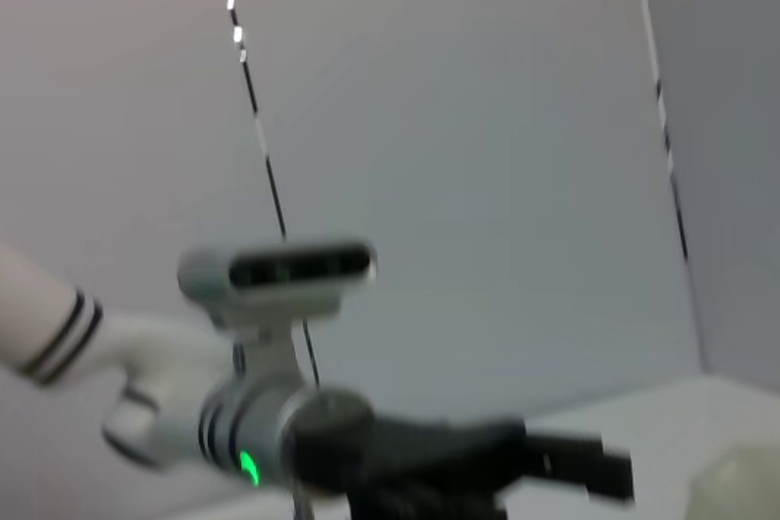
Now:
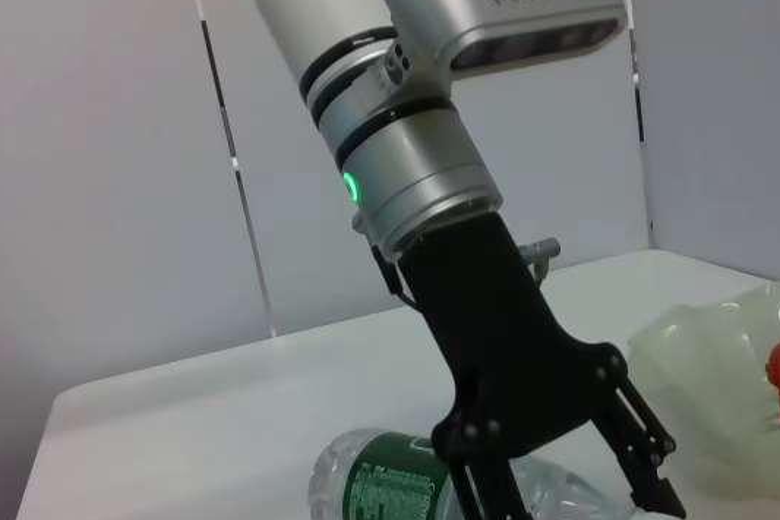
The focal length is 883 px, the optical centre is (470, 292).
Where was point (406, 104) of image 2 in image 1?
moved
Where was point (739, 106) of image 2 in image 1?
out of view
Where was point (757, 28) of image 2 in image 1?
out of view
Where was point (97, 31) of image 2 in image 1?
[175, 192]
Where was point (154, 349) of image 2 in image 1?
[222, 488]
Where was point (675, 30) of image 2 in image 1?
[713, 166]
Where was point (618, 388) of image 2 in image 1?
moved
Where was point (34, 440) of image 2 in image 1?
out of view
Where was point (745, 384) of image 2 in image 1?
out of view
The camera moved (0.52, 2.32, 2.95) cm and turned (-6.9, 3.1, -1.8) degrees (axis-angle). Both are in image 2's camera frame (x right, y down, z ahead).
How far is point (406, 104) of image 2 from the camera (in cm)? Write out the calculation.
Same point in image 1: it moved, so can't triangulate
Depth by eye ≈ 33.4 cm
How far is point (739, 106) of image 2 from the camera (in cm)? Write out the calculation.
Same point in image 1: out of view, so can't triangulate
Depth by eye ≈ 76.1 cm
